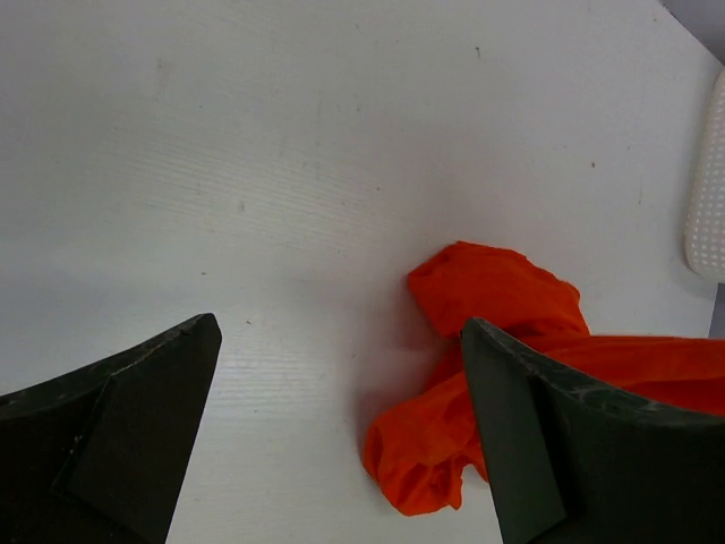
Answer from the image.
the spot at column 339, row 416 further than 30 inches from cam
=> nope
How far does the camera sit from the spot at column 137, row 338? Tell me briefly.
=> Maybe 11.2 inches.
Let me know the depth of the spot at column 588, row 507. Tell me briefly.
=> About 2.8 inches from the camera.
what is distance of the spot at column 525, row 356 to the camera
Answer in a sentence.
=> It's roughly 4.1 inches from the lens.
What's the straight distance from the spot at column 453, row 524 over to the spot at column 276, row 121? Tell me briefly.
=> Approximately 16.5 inches.
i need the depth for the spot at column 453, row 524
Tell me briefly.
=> Looks like 17.9 inches.
